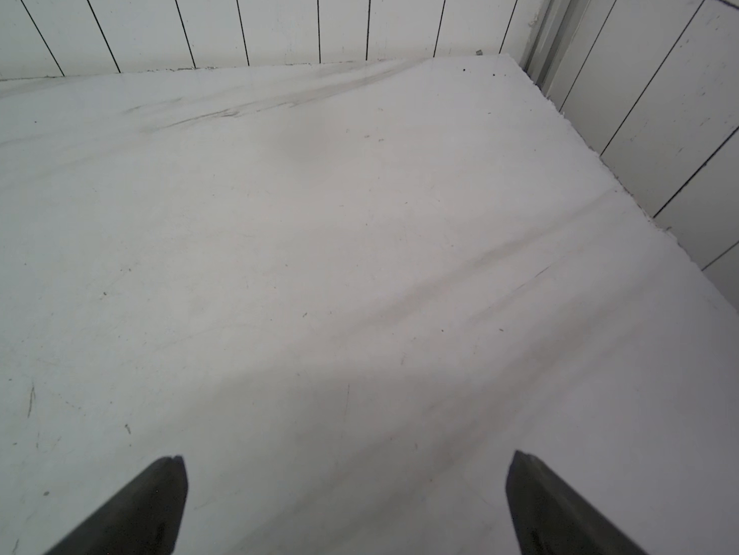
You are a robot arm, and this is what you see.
(1) How far away does pixel <599, 15> sit from the point where this was shot (inches)?
Solution: approx. 13.5 inches
(2) How far away does pixel <720, 87> sit from the point where this was shot (inches)?
Solution: approx. 10.1 inches
(3) How far away does pixel <478, 487> sit from the point where this was shot (inches)?
Solution: approx. 5.7 inches
(4) How far away does pixel <210, 394> sit from the point where this was shot (inches)?
Solution: approx. 6.2 inches
(5) How far away does pixel <19, 315> sit from the point where this was shot (inches)?
Solution: approx. 6.8 inches
(6) How far away does pixel <707, 24> sit from the point where this was shot (inches)?
Solution: approx. 10.3 inches
